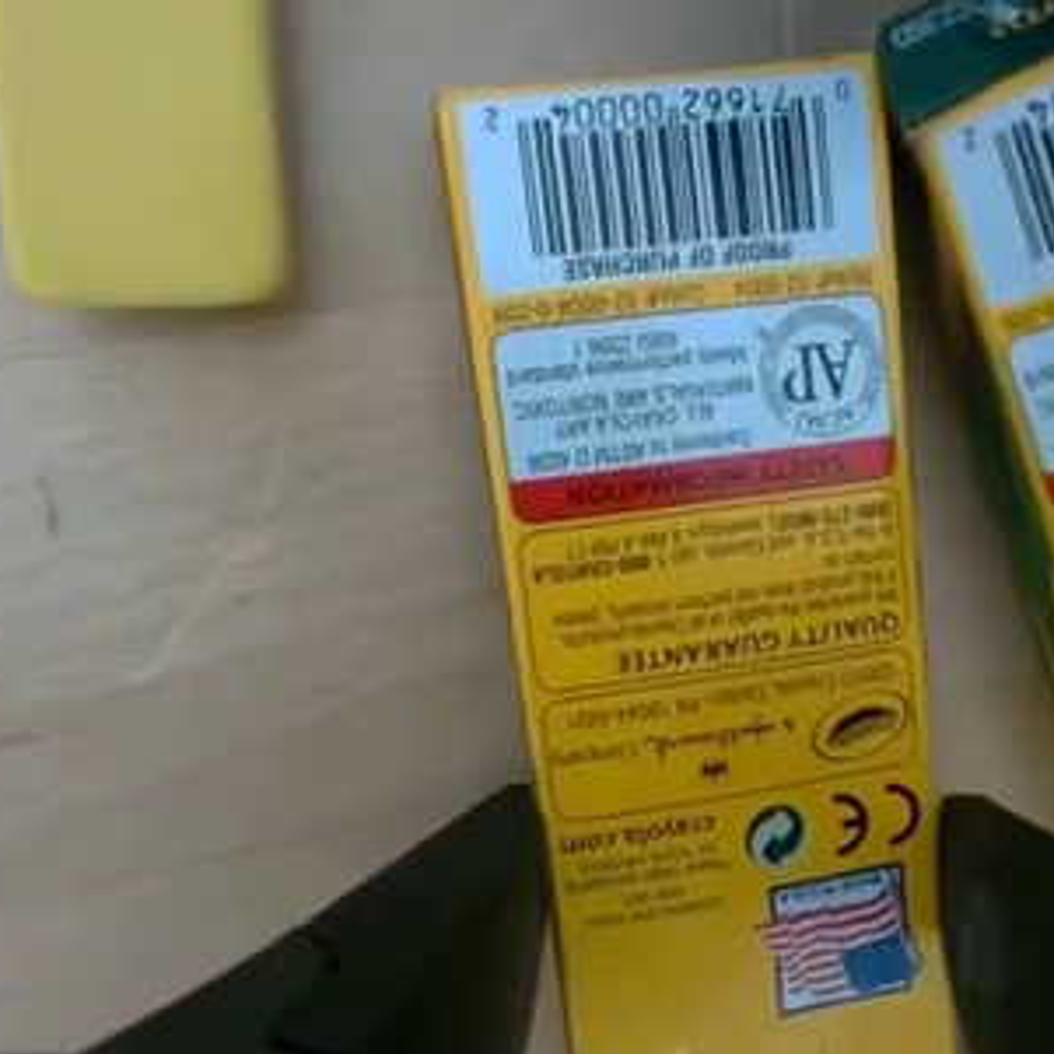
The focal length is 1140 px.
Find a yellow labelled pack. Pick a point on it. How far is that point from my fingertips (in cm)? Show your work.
Where the fingertips would meet: at (735, 840), depth: about 11.0 cm
Yellow labelled pack: at (705, 600), depth: about 9.2 cm
Forward = object depth - fingertip depth = 9.2 - 11.0 = -1.8 cm
Right of the fingertips: about -0.4 cm
Down from the fingertips: about -2.2 cm
Total distance = sqrt(forward^2 + right^2 + down^2) = sqrt((-1.8)^2 + (-0.4)^2 + (-2.2)^2) = 2.9 cm
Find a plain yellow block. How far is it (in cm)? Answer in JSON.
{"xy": [131, 148], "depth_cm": 8.7}
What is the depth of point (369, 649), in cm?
10.4
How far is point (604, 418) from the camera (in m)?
0.088
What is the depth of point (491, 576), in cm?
10.5
